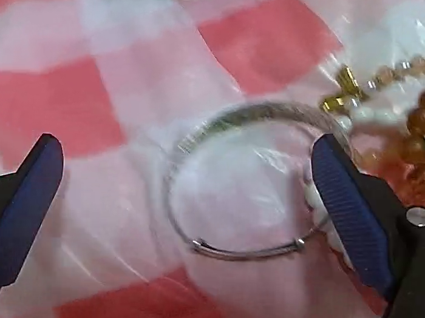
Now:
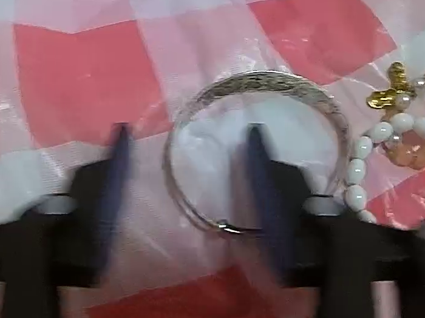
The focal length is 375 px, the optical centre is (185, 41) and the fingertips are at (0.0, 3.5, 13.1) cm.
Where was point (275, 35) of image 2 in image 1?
[221, 53]
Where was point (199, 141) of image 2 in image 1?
[151, 158]
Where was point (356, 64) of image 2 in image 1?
[302, 70]
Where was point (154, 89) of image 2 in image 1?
[110, 116]
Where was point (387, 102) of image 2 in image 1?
[336, 105]
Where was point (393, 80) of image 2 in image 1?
[341, 83]
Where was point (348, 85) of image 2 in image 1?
[295, 92]
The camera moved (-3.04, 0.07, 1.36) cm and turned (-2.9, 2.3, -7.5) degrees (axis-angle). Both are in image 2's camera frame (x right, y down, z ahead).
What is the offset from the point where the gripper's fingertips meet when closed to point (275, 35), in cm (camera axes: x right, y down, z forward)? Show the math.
Match in image 1: (221, 53)
Lens distortion: small
With the camera's turn undone = (221, 53) rotated by (2.9, -2.3, 7.5) degrees = (205, 38)
Parallax in x = 205 − 275 = -70 px
Pixels from centre = 205 − 185 = 20 px
Depth = (focal length × move right − pixels from centre × move ahead) / parallax = (375 × (-3.04) − 20 × 1.36) / (-70) = (-1140 − 27.2) / (-70) = -1167.2 / (-70) = 16.7 cm
Right of the camera = (x − centre x) × depth / focal length = (275 − 185) × 16.7 / 375 = 4.0 cm
Down from the camera = (y − centre y) × depth / focal length = (35 − 41) × 16.7 / 375 = -0.3 cm
From the fingertips = (right, down, depth) − fingertips = (4.0, -0.3, 16.7) − (0.0, 3.5, 13.1) = (4.0, -3.8, 3.6) cm
Is that point where the fingertips would close? no
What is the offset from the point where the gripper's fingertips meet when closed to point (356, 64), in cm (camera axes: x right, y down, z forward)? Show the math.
Match in image 1: (302, 70)
Lens distortion: too large to triangulate
Depth ≈ 15.4 cm
Right of the camera ≈ 7.6 cm
Down from the camera ≈ 1.0 cm
From the fingertips = (right, down, depth) − fingertips = (7.6, 1.0, 15.4) − (0.0, 3.5, 13.1) = (7.6, -2.5, 2.3) cm
Is that point where the fingertips would close? no
